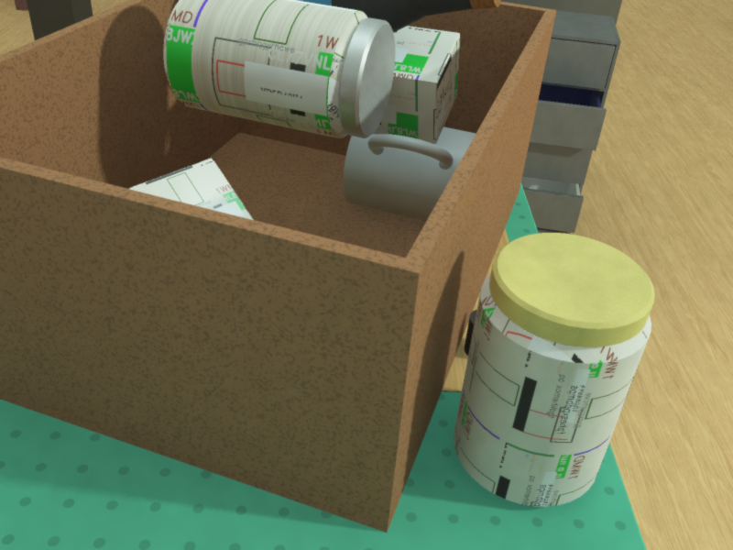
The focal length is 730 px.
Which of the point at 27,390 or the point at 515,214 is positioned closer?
the point at 27,390

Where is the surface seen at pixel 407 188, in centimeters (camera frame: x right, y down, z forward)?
(3.3, -7.0, 59.4)

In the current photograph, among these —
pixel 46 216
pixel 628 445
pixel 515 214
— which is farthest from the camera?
pixel 628 445

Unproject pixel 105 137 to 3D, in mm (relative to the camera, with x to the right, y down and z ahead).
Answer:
(-196, -104, 551)

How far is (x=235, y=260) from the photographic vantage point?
31.8 cm

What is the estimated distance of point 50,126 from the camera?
49.2 centimetres

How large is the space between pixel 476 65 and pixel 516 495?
1.262ft

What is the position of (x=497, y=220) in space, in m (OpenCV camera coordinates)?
(0.098, -0.041, 0.552)

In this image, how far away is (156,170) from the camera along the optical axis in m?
0.63

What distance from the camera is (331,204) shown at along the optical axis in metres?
0.65

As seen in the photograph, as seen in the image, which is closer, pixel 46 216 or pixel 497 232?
pixel 46 216

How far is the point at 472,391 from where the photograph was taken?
0.39 metres

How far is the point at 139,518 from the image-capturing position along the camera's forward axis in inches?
15.21

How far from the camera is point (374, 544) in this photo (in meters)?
0.38

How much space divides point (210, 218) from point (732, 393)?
5.176 ft

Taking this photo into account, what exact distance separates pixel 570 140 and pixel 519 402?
1484 millimetres

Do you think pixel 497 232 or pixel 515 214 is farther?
pixel 515 214

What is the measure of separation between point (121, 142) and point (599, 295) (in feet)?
1.29

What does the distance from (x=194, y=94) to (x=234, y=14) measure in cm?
6.4

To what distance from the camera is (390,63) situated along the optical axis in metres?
0.53

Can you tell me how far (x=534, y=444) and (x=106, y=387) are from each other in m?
0.23

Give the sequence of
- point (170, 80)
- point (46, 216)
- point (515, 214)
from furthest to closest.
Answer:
point (515, 214) → point (170, 80) → point (46, 216)

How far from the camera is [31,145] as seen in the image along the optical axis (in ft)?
1.57
